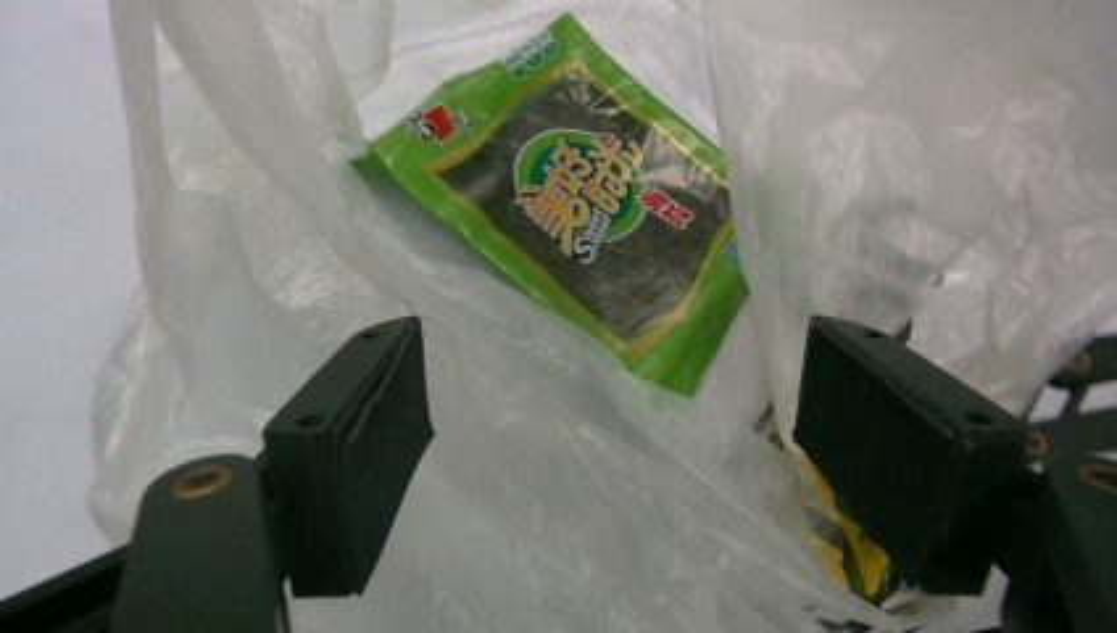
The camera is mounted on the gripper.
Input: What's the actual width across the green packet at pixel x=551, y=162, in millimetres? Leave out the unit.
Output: 135
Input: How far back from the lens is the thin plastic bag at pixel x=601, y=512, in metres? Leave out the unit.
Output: 0.170
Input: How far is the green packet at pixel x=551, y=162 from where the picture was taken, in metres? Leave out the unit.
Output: 0.210
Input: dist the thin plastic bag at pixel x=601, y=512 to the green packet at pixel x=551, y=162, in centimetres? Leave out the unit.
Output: 12.3
